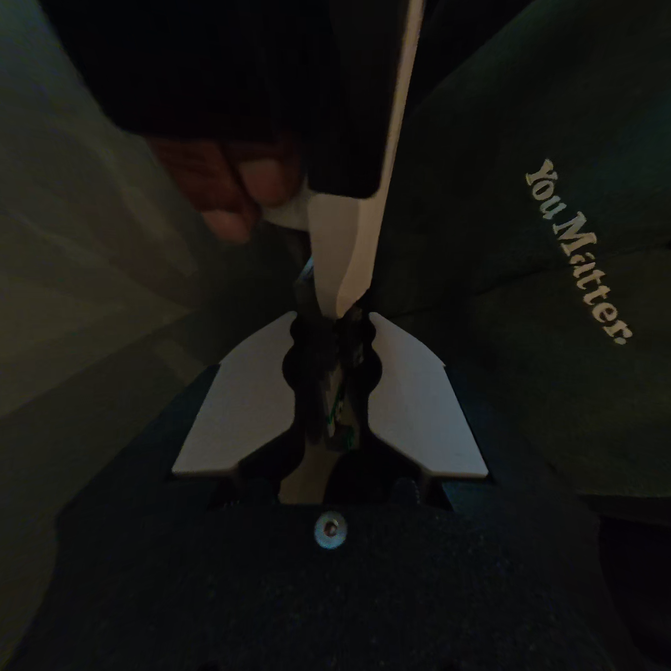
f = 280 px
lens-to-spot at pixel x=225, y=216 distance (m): 0.079
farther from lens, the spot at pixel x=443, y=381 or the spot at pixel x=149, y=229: spot at pixel x=149, y=229
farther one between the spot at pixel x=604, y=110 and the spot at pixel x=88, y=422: spot at pixel x=604, y=110
